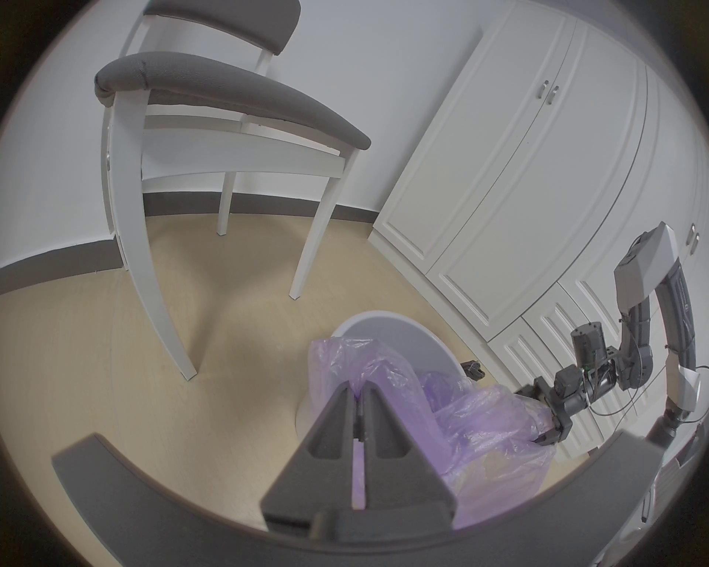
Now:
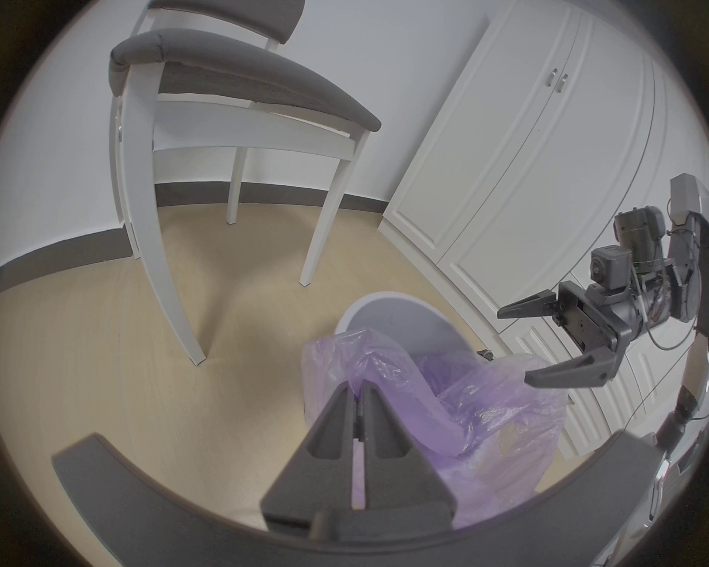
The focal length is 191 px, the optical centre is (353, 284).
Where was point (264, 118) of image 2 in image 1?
[252, 142]
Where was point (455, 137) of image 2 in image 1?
[444, 150]
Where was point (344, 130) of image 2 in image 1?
[334, 147]
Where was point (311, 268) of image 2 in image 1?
[301, 281]
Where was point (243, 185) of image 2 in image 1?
[234, 196]
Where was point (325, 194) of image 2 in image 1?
[316, 205]
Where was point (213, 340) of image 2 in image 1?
[204, 354]
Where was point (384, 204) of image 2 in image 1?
[375, 214]
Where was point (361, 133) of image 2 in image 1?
[351, 151]
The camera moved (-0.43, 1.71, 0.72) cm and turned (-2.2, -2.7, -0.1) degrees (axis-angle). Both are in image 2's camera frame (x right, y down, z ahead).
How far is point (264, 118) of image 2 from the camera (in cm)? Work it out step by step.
In image 1: (252, 142)
Lens distortion: too large to triangulate
Estimated depth ≈ 14.0 cm
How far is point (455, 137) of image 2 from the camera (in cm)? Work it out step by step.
In image 1: (444, 150)
Lens distortion: too large to triangulate
Estimated depth ≈ 62.2 cm
